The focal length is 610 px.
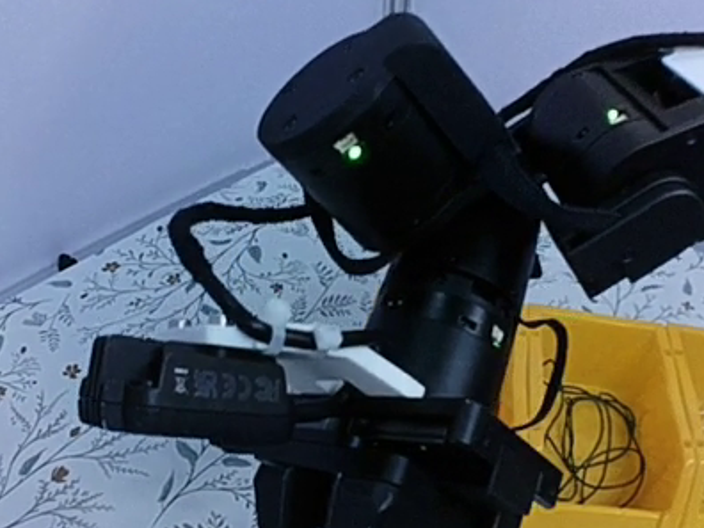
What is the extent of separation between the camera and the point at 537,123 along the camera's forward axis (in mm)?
238

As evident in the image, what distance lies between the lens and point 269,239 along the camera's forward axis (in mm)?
653

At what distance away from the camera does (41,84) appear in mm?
525

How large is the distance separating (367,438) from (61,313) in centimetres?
46.6

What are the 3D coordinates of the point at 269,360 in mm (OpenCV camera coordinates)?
(-21, 25, 154)

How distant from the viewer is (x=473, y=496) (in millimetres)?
173

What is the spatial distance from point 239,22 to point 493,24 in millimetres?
352

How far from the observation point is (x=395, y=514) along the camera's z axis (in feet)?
0.545

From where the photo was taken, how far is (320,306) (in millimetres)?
574

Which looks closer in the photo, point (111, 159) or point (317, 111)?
point (317, 111)

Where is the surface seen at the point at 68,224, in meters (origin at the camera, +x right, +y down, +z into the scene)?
(-0.315, -0.042, 0.624)

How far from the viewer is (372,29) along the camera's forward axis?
0.665 feet

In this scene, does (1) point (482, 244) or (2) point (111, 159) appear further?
(2) point (111, 159)

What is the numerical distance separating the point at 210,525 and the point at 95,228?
0.396 metres

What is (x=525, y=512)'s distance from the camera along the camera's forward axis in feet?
0.572

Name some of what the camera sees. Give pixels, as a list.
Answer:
- black cable [594,448]

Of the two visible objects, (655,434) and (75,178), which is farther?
(75,178)

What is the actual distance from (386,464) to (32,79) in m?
0.527
